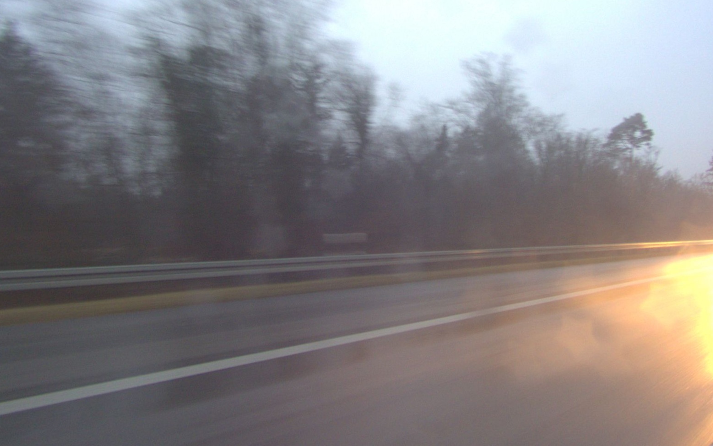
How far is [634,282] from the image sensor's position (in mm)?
12610

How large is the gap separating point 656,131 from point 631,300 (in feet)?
252

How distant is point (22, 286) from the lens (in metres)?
7.32

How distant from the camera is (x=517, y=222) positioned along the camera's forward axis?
133 feet

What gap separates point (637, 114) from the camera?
7366 centimetres

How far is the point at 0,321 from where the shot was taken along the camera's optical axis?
693cm

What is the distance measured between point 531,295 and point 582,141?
51349mm

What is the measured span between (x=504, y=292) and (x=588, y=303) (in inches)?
78.5

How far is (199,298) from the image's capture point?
29.4 ft

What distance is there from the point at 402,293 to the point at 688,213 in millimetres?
78887

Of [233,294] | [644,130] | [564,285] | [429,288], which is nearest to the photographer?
[233,294]

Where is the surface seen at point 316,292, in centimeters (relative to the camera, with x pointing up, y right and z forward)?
(-155, -91, 1052)

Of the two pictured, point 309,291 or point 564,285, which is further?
point 564,285

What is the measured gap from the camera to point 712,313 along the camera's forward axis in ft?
26.5

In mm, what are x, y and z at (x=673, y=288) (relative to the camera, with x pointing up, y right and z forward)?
(-1551, 7767, 11238)

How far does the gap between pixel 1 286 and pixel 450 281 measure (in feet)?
31.8

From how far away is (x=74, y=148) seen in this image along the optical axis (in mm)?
13671

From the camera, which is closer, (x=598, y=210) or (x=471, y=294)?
(x=471, y=294)

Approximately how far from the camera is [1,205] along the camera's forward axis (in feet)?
44.1

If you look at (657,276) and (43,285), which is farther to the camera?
(657,276)

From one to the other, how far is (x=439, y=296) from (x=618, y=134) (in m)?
79.4

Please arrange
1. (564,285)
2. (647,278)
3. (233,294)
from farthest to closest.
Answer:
(647,278)
(564,285)
(233,294)

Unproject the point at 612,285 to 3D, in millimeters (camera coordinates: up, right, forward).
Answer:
(-1549, 6557, 11744)
